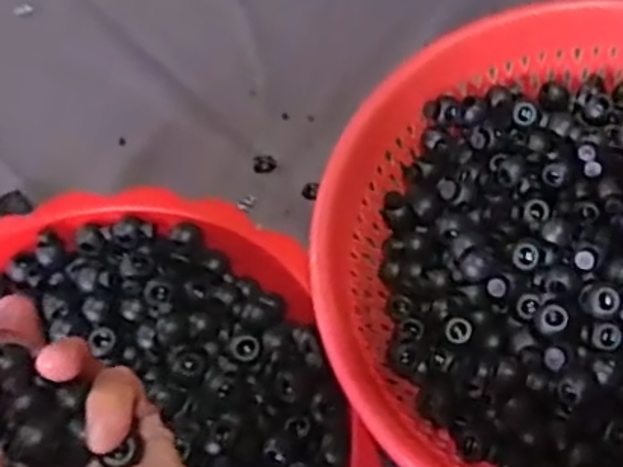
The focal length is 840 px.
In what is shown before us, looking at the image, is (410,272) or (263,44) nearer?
(410,272)

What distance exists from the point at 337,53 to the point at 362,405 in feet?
0.914

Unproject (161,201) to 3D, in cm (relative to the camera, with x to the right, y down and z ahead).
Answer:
(-7.0, -1.6, 41.8)

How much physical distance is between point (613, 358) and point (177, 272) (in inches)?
8.19

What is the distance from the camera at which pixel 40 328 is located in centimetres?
33.9

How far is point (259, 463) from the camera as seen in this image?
1.179ft

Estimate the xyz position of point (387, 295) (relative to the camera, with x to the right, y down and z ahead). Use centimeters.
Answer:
(3.7, 2.9, 40.1)

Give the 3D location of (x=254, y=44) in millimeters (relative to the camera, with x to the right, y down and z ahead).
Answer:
(-35, -122, 551)

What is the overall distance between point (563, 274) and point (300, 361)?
0.122 metres

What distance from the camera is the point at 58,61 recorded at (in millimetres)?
574

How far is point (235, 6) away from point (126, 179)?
0.471ft

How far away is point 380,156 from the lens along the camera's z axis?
404mm

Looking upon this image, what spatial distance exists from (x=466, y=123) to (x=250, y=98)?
16.2 centimetres

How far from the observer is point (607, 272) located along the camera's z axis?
0.356 m

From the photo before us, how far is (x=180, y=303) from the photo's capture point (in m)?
0.406

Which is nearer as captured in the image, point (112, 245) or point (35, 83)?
point (112, 245)

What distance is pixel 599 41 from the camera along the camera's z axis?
413 millimetres

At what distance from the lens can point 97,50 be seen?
0.574 meters

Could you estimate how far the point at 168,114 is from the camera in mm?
539

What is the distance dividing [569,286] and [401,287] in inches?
3.08
